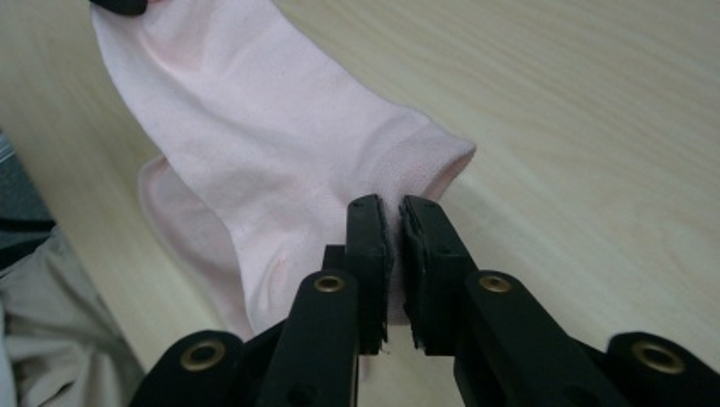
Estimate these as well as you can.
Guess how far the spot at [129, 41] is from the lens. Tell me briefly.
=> Seen from the camera, the spot at [129, 41] lies at a depth of 152 mm.
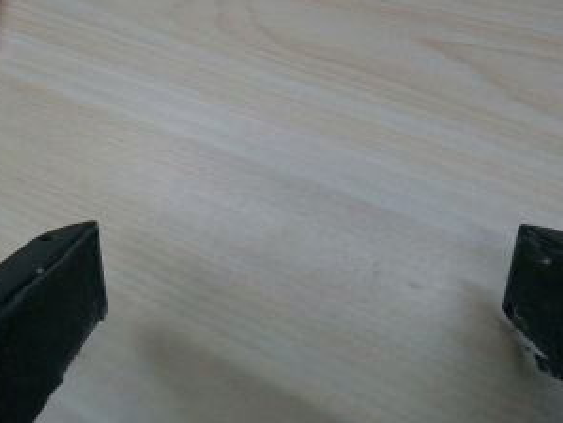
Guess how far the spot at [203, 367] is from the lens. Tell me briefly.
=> Seen from the camera, the spot at [203, 367] lies at a depth of 101 mm.
